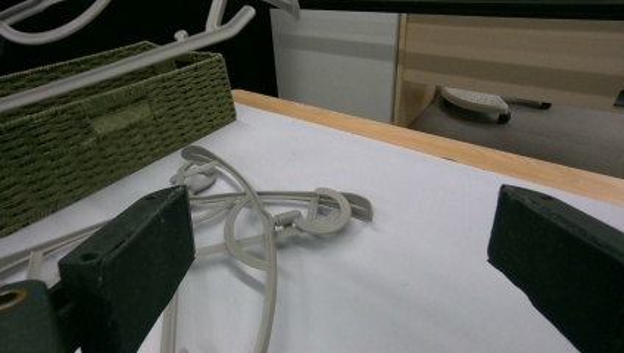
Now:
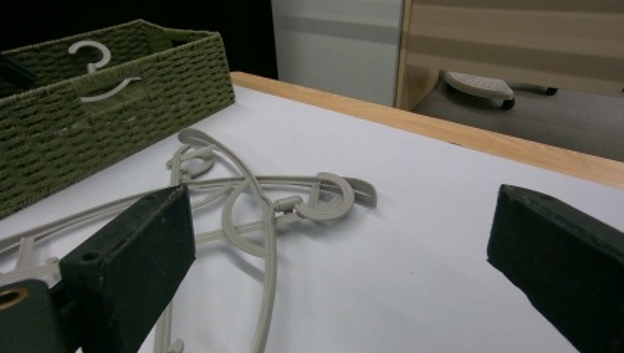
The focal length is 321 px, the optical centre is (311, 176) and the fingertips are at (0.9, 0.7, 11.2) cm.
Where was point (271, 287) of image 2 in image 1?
[271, 298]
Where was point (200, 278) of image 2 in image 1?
[203, 291]
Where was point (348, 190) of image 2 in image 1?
[345, 205]
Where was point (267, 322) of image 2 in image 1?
[267, 332]
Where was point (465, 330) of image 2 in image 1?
[460, 335]
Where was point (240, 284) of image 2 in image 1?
[241, 296]
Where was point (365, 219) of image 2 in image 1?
[362, 233]
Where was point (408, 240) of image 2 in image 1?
[403, 252]
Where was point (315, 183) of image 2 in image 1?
[314, 198]
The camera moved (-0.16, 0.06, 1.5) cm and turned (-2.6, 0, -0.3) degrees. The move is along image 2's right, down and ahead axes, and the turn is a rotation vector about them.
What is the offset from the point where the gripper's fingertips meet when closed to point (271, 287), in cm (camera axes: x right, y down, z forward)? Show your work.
Match in image 1: (271, 298)
Lens distortion: small
Corrected for the turn = (271, 298) rotated by (2.6, 0, 0.3) degrees = (271, 281)
Disparity in y = 281 − 287 = -6 px, too small to triangulate
Depth ≈ 25.1 cm
Right of the camera = (x − centre x) × depth / focal length = (271 − 311) × 25.1 / 321 = -3.1 cm
Down from the camera = (y − centre y) × depth / focal length = (287 − 176) × 25.1 / 321 = 8.7 cm
Offset = (right, down, depth) − fingertips = (-3.1, 8.7, 25.1) − (0.9, 0.7, 11.2) = (-4.0, 8.0, 13.9) cm
Between the fingers? no
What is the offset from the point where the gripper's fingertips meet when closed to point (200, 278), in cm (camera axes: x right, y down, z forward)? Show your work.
Match in image 1: (203, 291)
Lens distortion: small
Corrected for the turn = (203, 291) rotated by (2.6, 0, 0.3) degrees = (204, 274)
Disparity in x = 204 − 200 = 4 px, too small to triangulate
Depth ≈ 28.7 cm
Right of the camera = (x − centre x) × depth / focal length = (200 − 311) × 28.7 / 321 = -9.9 cm
Down from the camera = (y − centre y) × depth / focal length = (278 − 176) × 28.7 / 321 = 9.1 cm
Offset = (right, down, depth) − fingertips = (-9.9, 9.1, 28.7) − (0.9, 0.7, 11.2) = (-10.8, 8.4, 17.5) cm
Between the fingers? no
